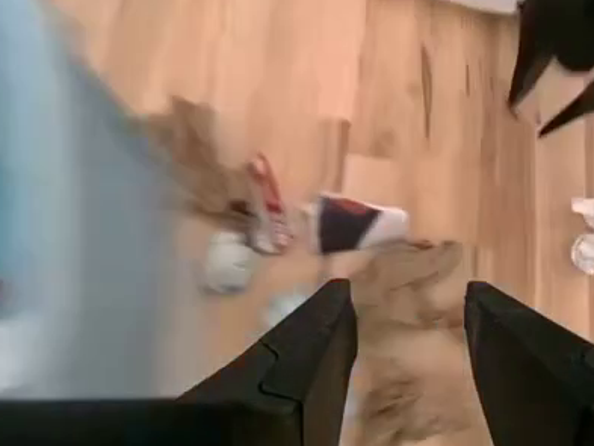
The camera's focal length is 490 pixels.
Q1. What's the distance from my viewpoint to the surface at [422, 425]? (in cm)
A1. 36.3 centimetres

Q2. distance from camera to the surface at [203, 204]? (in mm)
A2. 393 millimetres

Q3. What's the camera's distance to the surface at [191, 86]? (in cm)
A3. 43.8 centimetres

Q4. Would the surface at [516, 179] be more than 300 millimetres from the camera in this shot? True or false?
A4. true

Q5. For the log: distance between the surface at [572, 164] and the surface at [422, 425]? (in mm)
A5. 271 millimetres

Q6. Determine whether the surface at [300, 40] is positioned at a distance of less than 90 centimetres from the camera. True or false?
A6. true

